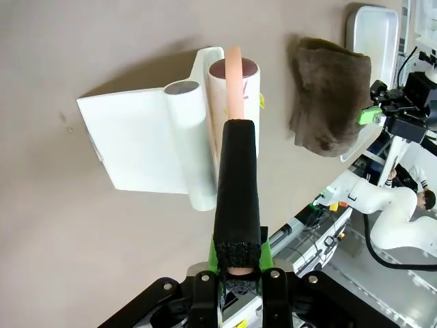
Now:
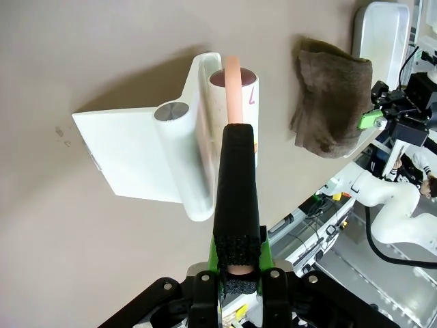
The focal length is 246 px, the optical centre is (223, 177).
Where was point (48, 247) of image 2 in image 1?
[43, 245]
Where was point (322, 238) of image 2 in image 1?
[321, 250]
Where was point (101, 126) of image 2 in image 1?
[106, 111]
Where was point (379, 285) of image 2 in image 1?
[379, 297]
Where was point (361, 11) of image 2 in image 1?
[352, 15]
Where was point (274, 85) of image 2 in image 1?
[273, 84]
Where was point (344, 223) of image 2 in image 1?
[342, 234]
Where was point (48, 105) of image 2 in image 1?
[54, 89]
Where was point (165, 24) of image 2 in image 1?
[171, 18]
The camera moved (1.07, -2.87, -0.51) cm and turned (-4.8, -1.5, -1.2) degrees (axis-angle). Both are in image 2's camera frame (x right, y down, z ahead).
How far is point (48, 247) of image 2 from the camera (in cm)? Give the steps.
In image 1: (43, 245)
Lens distortion: too large to triangulate
Depth ~ 22.5 cm
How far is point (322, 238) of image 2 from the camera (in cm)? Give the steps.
In image 1: (321, 250)
Lens distortion: too large to triangulate
Depth ~ 116.8 cm
